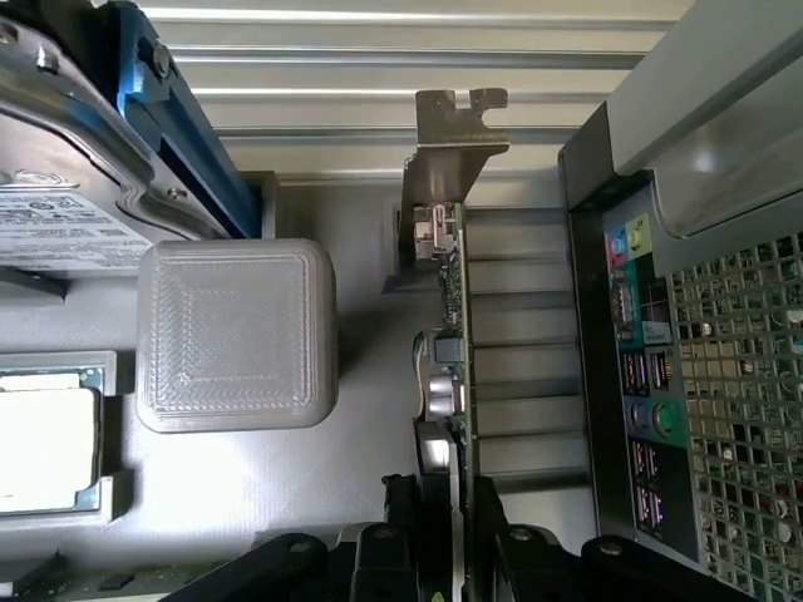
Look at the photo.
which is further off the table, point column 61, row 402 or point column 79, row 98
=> Point column 79, row 98.
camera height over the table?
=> ~217 millimeters.
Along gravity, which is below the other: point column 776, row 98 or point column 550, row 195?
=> Point column 550, row 195.
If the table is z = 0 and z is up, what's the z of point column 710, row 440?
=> ~66 millimeters.
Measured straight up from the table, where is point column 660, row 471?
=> ~37 millimeters.
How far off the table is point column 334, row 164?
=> ~0 millimeters.
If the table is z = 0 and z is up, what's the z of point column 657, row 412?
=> ~40 millimeters.
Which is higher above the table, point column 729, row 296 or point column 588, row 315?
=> Point column 729, row 296.
